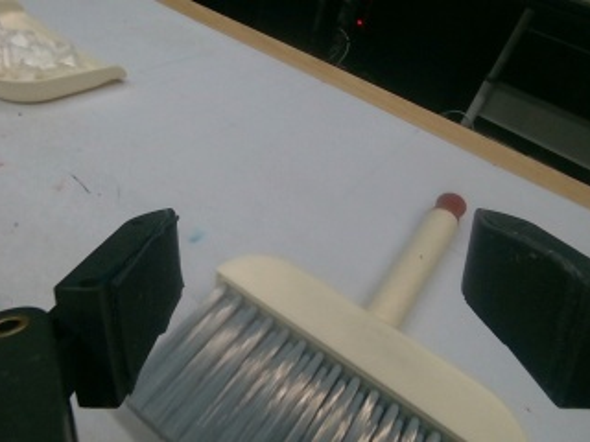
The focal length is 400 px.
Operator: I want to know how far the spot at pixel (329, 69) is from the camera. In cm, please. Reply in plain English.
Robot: Approximately 53.0 cm.
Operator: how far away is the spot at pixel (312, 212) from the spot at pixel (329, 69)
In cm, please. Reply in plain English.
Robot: approx 31.7 cm
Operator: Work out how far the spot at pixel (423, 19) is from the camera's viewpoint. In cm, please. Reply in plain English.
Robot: 165.2 cm, roughly.
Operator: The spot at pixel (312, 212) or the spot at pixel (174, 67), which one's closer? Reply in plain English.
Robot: The spot at pixel (312, 212) is nearer the lens.
